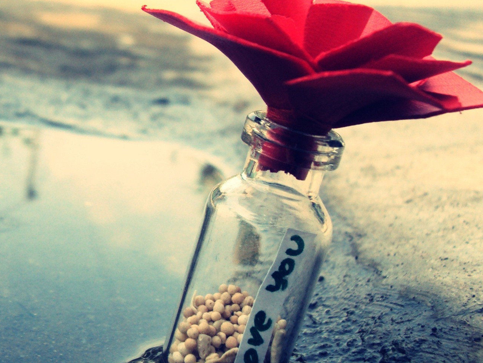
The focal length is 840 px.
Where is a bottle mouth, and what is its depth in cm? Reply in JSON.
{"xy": [291, 143], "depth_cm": 15.6}
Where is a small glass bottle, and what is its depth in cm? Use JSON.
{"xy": [253, 268], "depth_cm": 17.2}
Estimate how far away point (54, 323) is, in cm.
19.2
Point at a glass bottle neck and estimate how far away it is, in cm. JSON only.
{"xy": [283, 177], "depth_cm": 16.3}
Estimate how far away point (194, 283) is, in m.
0.175
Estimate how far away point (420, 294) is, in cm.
19.0
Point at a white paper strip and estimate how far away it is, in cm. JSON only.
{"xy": [269, 309], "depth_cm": 16.0}
